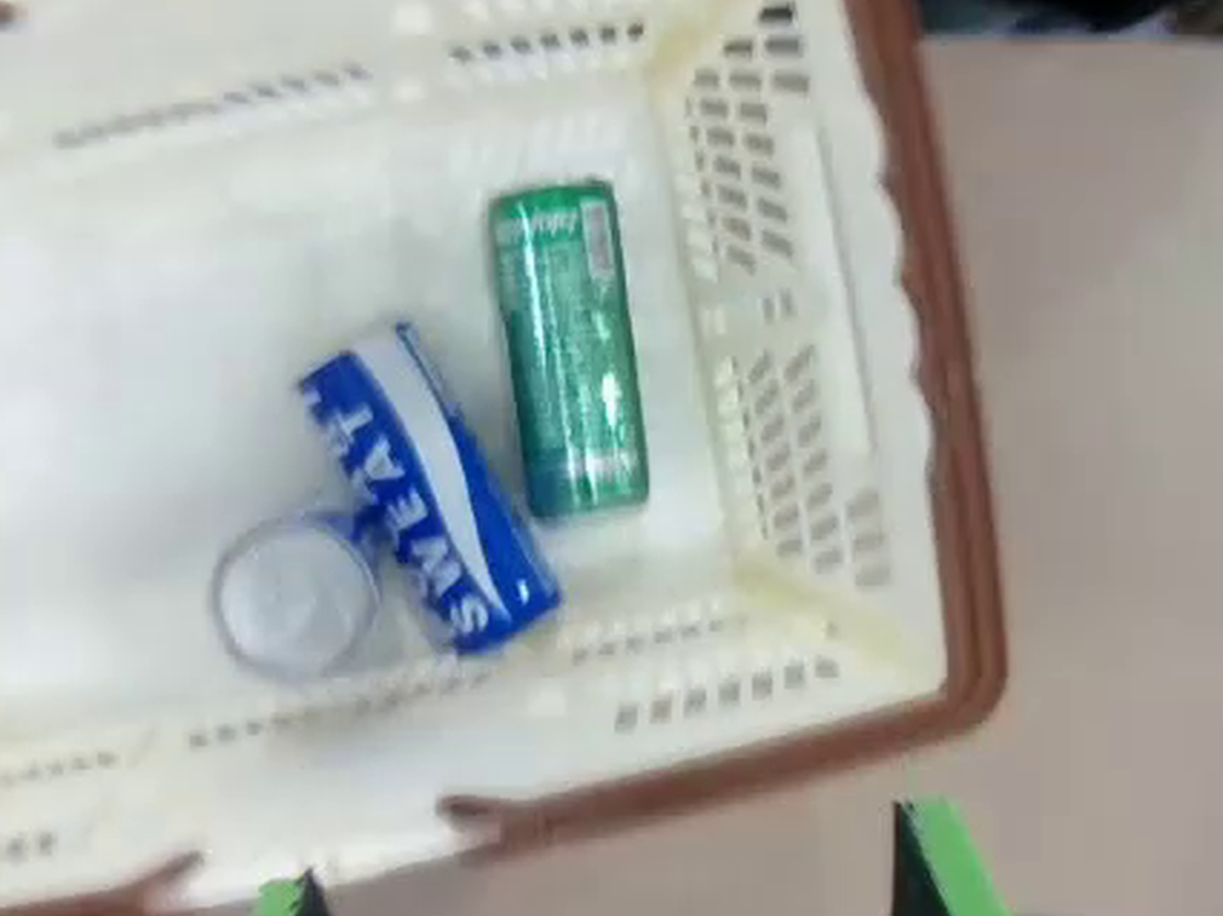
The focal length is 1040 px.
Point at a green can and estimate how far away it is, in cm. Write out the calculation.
Pixel: (558, 254)
Edge pixels: (548, 189), (590, 513)
Size in the image = √((590 - 548)² + (513 - 189)²) = 327 px
Real size ≈ 13.0 cm
Depth = focal length × real size / size in the image = 1040 × 13.0 / 327 = 41.3 cm
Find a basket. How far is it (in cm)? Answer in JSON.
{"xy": [15, 245], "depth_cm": 38.8}
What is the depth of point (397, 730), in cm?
35.4
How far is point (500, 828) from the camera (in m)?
0.257
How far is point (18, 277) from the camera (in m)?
0.390
